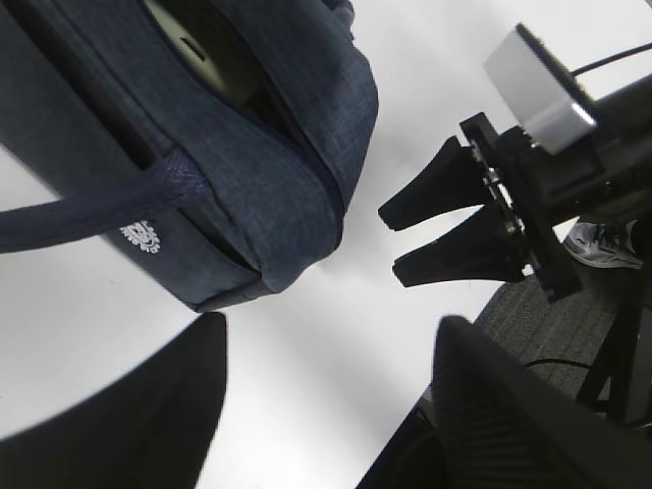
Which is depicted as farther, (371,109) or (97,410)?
(371,109)

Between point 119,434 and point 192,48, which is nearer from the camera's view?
point 119,434

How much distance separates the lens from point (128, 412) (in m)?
0.076

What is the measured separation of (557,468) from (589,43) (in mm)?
617

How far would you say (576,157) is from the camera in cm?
23.3

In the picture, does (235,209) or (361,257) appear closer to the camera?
(235,209)

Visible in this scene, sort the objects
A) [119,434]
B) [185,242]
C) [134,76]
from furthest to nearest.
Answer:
[185,242]
[134,76]
[119,434]

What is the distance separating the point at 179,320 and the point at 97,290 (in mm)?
61

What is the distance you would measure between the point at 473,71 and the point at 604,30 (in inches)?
7.86

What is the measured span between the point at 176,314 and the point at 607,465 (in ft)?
1.129

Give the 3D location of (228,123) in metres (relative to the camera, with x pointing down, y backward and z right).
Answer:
(-0.038, -0.183, -0.035)

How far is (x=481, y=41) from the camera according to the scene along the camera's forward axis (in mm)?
522

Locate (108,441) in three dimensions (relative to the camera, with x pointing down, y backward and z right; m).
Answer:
(0.028, -0.067, -0.029)

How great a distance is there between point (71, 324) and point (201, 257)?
0.156 metres

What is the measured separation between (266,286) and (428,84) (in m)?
0.327

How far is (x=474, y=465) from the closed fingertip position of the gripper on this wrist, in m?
0.038

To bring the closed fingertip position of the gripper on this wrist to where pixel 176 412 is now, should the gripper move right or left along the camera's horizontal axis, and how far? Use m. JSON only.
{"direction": "left", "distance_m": 0.028}

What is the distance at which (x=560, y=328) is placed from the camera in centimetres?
139.1

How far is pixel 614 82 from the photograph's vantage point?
564 mm

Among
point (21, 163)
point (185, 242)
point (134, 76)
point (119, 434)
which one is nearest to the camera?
point (119, 434)

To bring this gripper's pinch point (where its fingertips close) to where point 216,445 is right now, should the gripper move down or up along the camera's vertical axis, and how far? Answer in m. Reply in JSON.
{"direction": "down", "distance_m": 0.123}

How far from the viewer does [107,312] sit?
1.180 ft

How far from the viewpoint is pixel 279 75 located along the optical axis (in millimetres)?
216

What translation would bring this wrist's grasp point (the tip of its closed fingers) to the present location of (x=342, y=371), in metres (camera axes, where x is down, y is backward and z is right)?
(0.082, -0.277, 0.011)

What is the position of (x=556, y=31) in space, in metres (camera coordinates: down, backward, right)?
(-0.217, -0.558, 0.255)

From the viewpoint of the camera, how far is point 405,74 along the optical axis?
48.3 centimetres

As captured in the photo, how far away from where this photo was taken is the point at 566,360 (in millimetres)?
1374
